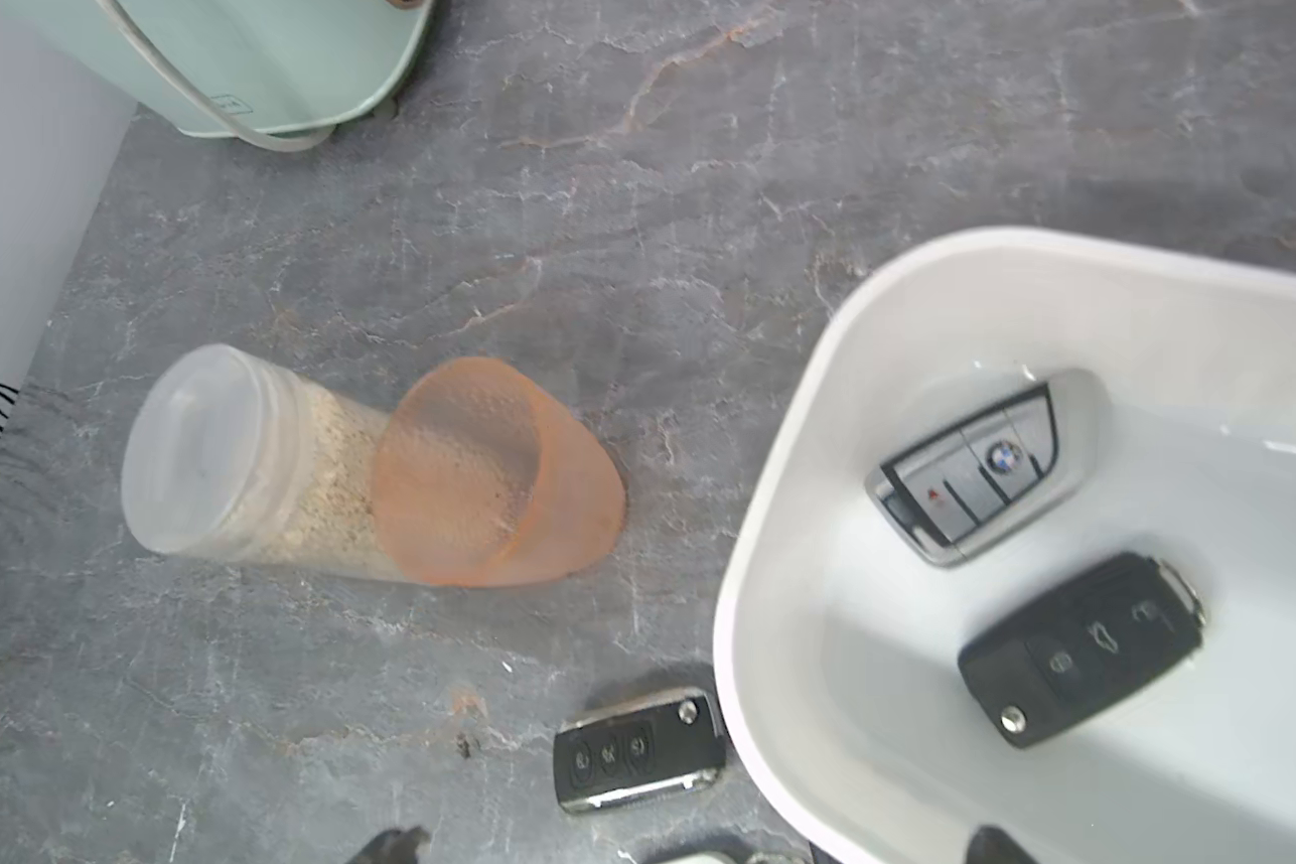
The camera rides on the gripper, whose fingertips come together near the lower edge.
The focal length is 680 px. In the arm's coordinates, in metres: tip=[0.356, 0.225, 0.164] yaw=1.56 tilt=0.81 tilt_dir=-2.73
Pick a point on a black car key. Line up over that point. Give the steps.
Black car key: at (1098, 634)
Where the gripper would land: (873, 734)
Gap right in the picture ≈ 0.069 m
Gap up in the picture ≈ 0.030 m
Picture right, in the arm's axes = (cos(yaw), sin(yaw)) = (cos(1.56), sin(1.56)) = (0.011, 1.000)
Picture up, in the arm's axes = (-sin(yaw), cos(yaw)) = (-1.000, 0.011)
Move = gap right * picture right + gap up * picture up = 0.069 * (0.011, 1.000) + 0.030 * (-1.000, 0.011) = (-0.029, 0.069) m
New position = tip + move = (0.356, 0.225) + (-0.029, 0.069) = (0.327, 0.294) m
Distance to move = sqrt((-0.029)^2 + 0.069^2) = 0.075 m
Lined up to begin with (within 0.02 m)? 0.075 >= 0.02, so no
